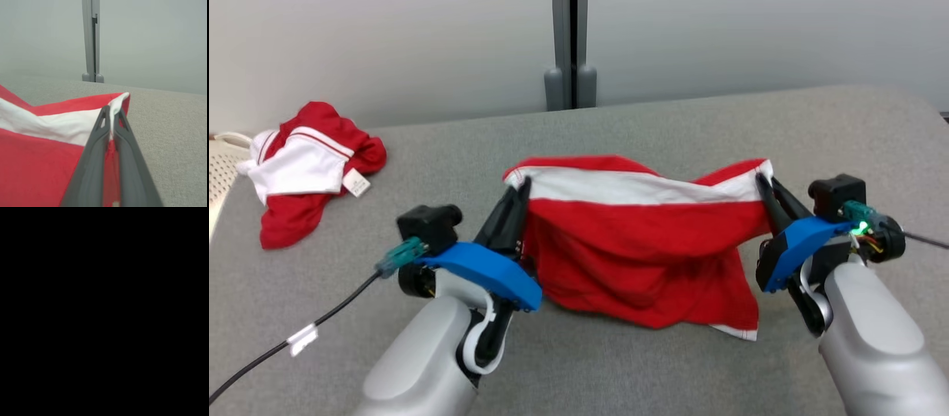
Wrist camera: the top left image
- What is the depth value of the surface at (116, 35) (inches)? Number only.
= 22
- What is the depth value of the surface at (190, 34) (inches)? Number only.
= 20
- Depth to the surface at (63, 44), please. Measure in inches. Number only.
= 25
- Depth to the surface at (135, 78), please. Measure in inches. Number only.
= 26
